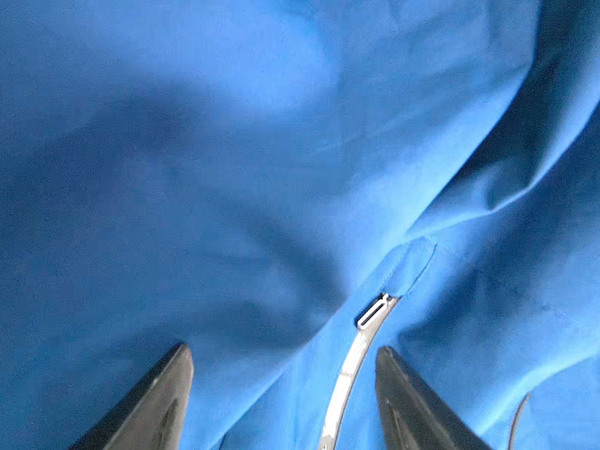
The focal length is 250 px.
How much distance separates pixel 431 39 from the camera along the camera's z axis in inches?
3.46

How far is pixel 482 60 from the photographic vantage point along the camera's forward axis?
0.292ft

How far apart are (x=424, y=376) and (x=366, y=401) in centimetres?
4.4

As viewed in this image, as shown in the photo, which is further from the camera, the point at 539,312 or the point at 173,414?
the point at 539,312

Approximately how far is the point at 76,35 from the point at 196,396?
0.419 ft

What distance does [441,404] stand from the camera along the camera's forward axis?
0.239 feet

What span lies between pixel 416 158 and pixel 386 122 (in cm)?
1.6

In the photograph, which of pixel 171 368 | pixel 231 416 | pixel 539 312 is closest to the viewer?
pixel 171 368

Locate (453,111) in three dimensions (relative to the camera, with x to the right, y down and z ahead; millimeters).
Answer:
(52, -36, 89)

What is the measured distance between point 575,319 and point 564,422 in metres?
0.233

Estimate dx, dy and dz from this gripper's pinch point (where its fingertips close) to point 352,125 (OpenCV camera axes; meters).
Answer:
(0.027, -0.084, 0.002)

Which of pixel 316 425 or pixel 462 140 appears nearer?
pixel 462 140

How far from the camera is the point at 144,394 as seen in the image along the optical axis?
0.069 meters

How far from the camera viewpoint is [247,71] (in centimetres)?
9.1

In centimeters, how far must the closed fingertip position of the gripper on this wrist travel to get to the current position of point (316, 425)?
10.3

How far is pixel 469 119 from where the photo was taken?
0.088m

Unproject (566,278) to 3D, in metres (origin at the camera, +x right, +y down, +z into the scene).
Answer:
(0.115, 0.022, 0.119)

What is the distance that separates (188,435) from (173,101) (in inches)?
4.74

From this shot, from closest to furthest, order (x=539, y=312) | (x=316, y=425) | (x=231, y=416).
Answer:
(x=231, y=416), (x=539, y=312), (x=316, y=425)

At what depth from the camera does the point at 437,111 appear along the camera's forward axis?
0.296 ft

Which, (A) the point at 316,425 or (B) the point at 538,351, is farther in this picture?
(A) the point at 316,425

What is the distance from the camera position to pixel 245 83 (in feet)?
0.303

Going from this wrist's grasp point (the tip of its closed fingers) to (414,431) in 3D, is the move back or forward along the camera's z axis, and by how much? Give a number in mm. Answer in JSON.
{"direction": "back", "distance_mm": 18}

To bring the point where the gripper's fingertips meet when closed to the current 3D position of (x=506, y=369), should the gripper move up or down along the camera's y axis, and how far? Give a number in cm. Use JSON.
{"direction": "down", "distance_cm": 1.9}

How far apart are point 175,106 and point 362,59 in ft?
0.234

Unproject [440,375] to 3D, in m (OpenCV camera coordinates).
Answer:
(0.079, 0.080, 0.151)

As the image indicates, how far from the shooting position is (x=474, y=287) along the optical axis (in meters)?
0.144
